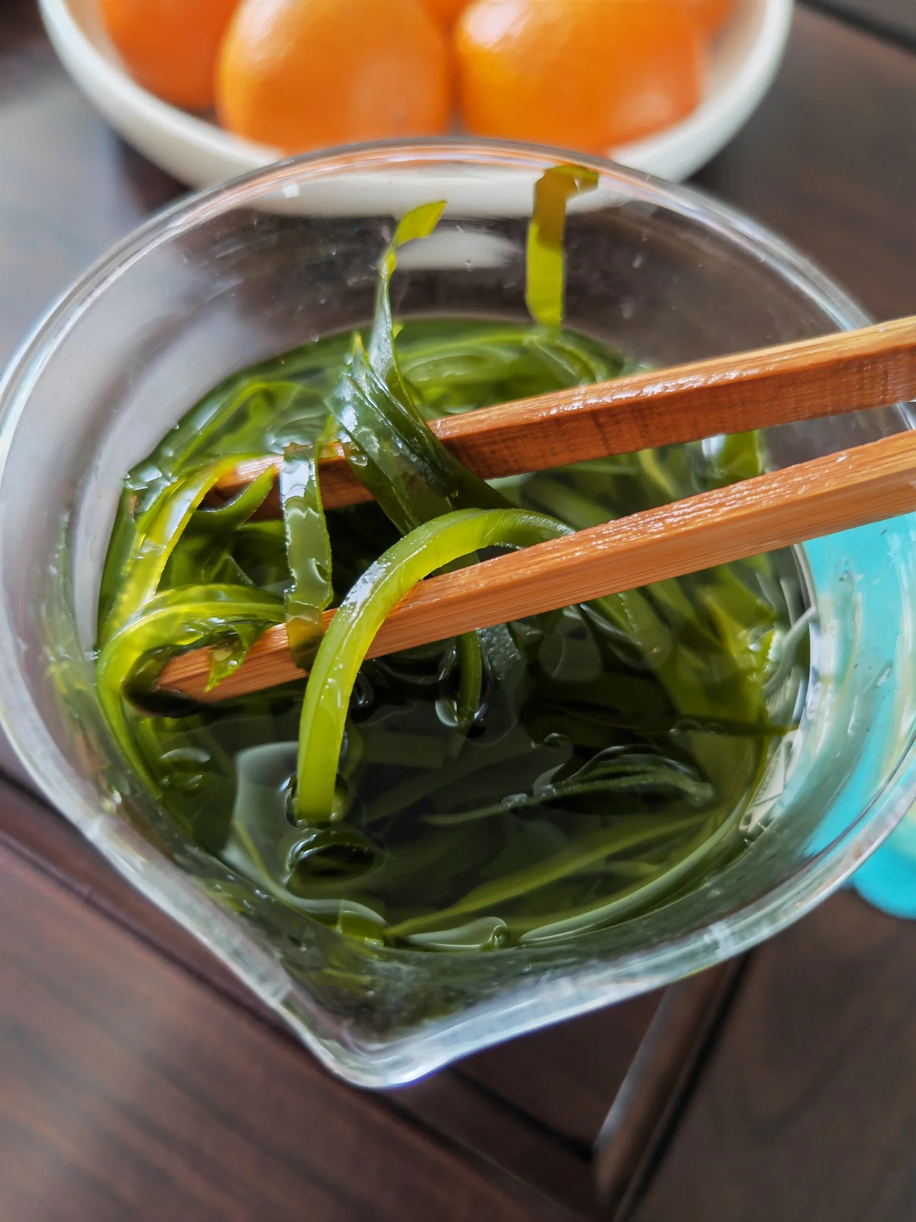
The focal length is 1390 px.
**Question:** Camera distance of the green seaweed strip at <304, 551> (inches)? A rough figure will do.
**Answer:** 8

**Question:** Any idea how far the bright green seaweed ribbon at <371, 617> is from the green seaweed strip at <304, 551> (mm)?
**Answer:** 17

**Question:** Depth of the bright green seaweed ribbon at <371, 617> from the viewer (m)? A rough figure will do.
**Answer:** 0.18

